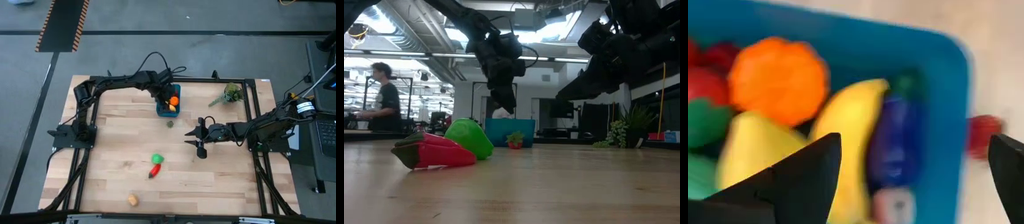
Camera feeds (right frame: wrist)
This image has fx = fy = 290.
distance, fingertips to the banana at (848, 137)	0.061 metres
the purple eggplant at (892, 141) offset from gripper (L/R)	0.009 metres left
